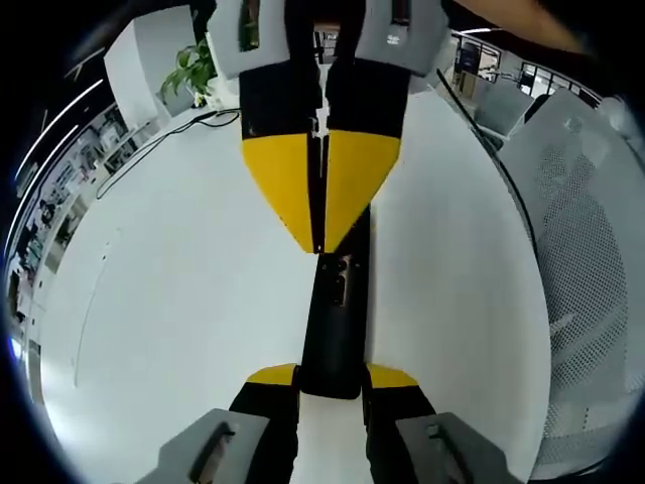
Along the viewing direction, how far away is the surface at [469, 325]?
It's about 0.132 meters away.

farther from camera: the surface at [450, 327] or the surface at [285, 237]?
My answer is the surface at [285, 237].

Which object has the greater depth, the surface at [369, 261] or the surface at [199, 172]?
The surface at [199, 172] is more distant.

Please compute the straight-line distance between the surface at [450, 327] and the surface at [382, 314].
I get 0.054 meters.

